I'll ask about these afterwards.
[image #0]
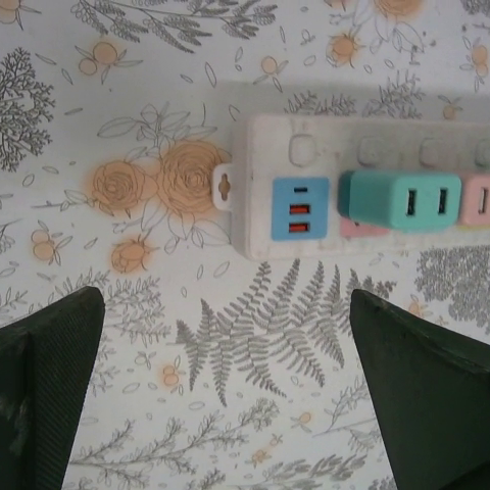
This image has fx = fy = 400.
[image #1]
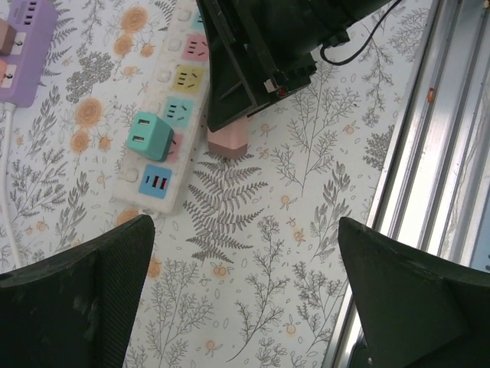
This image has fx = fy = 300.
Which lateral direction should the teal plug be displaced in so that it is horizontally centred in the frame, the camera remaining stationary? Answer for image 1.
Right
